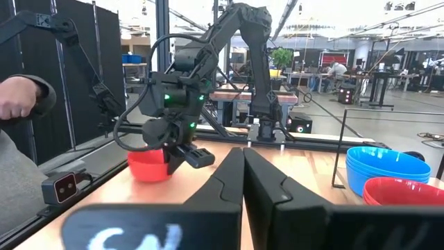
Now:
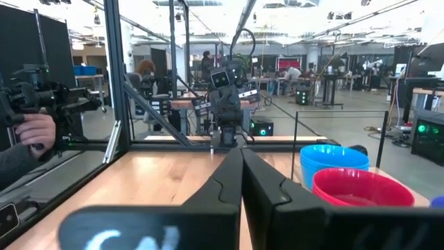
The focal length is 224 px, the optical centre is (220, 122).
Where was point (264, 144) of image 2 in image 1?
[305, 142]
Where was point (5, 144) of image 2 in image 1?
[62, 120]
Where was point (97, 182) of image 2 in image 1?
hidden
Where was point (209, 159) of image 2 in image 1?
hidden
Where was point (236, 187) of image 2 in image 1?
on the gripper
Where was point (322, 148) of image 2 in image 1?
[372, 150]
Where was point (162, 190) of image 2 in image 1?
[199, 177]
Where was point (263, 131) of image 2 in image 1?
[300, 128]
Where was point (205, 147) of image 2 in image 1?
[242, 139]
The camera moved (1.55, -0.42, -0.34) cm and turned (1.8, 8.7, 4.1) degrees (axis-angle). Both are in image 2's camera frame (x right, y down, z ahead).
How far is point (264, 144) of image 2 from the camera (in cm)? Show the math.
Same point in image 1: (305, 142)
Lens distortion: small
With the camera's turn undone = (305, 142) rotated by (-1.8, -8.7, -4.1) degrees = (270, 143)
Shift in x = 270 - 264 = 6 px, too small to triangulate
Depth ≈ 76.9 cm
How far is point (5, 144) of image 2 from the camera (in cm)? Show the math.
Same point in image 1: (62, 120)
Lens distortion: small
With the camera's turn undone = (62, 120) rotated by (-1.8, -8.7, -4.1) degrees = (5, 141)
Shift in y = 141 - 144 = -3 px, too small to triangulate
Depth ≈ 185.8 cm
